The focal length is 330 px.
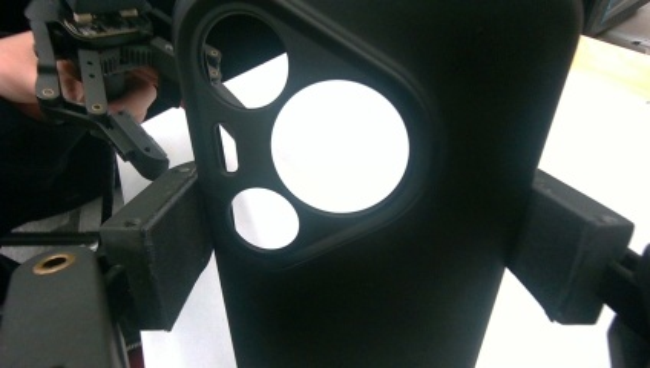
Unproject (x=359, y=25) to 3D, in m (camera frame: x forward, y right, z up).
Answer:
(0.065, 0.007, 0.031)

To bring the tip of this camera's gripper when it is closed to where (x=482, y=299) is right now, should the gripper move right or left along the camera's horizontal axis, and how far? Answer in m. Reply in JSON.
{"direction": "right", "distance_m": 0.034}

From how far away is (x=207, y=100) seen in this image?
0.075m

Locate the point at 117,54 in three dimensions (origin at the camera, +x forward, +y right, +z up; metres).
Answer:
(0.214, -0.134, 0.084)

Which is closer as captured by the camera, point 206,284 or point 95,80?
point 95,80

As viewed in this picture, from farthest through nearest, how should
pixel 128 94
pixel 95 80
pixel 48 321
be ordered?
pixel 128 94 > pixel 95 80 > pixel 48 321

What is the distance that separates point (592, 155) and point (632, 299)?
0.291 m

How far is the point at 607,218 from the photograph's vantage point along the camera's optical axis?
6.4cm

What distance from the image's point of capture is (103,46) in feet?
0.677

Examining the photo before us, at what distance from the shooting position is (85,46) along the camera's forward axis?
200 millimetres

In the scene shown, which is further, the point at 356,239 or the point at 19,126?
the point at 19,126

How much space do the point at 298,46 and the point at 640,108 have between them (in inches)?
15.24

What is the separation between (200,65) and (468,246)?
0.076 metres

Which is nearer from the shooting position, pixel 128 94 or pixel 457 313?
pixel 457 313

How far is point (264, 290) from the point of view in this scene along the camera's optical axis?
90 mm

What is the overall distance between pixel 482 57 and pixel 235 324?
0.092m

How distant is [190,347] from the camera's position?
0.849ft

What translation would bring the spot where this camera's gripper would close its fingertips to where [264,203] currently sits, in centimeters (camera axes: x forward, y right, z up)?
(22.9, -7.0, -1.3)

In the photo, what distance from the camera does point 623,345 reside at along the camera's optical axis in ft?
0.207

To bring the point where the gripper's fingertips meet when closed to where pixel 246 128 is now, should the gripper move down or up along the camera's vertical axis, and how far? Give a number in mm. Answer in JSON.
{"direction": "up", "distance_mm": 19}

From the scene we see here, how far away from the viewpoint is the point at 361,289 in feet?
0.290

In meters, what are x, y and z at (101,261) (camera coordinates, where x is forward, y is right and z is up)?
(0.067, -0.045, -0.016)

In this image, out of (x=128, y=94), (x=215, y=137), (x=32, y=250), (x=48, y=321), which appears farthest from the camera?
(x=32, y=250)

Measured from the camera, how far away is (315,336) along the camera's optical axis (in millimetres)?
96

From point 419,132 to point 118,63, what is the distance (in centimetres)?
22.8

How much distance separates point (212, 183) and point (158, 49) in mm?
183

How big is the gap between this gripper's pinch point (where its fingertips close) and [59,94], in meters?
0.175
